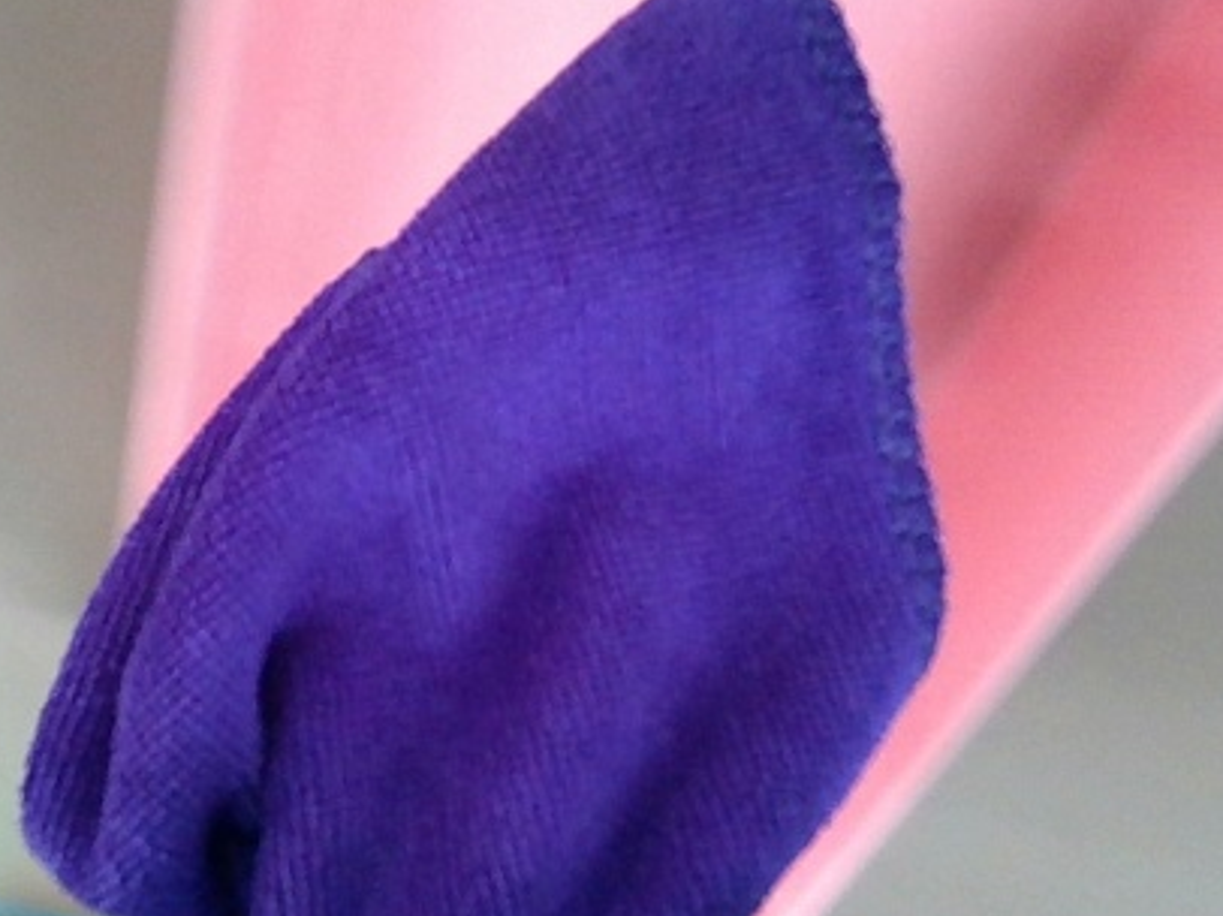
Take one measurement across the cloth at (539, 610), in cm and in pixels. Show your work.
True size ≈ 6.2 cm
Endpoints: (285, 333), (782, 875)
Size in the image = √((782 − 285)² + (875 − 333)²) = 735 px
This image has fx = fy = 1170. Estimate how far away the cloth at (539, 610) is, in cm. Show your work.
Depth = focal length × true size ÷ size in the image = 1170 × 6.2 ÷ 735 = 9.9 cm
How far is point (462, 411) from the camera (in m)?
0.095
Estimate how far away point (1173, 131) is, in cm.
30.4
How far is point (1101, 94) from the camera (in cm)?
32.4
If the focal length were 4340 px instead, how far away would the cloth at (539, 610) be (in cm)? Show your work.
Depth = focal length × true size ÷ size in the image = 4340 × 6.2 ÷ 735 = 36.6 cm
